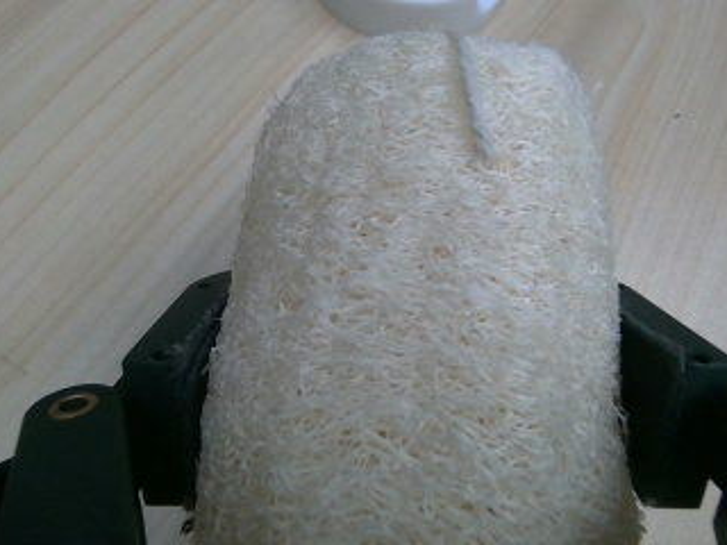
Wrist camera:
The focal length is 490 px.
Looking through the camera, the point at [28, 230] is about 0.13 meters away.
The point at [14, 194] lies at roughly 0.13 meters from the camera.
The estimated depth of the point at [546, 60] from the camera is 0.06 meters.
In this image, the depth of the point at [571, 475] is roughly 0.05 meters.
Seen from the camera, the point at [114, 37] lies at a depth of 0.15 meters.
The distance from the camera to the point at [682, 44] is 0.16 meters.
